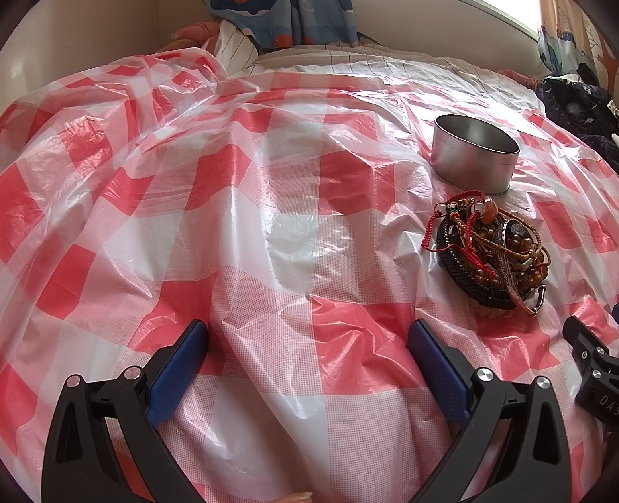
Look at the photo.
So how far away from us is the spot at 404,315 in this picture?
113 millimetres

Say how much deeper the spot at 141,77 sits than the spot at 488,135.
35 millimetres

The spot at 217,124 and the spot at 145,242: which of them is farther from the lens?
The spot at 217,124

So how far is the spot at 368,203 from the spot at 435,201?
59 millimetres

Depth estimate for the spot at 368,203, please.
152 millimetres

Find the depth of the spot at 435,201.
165 millimetres

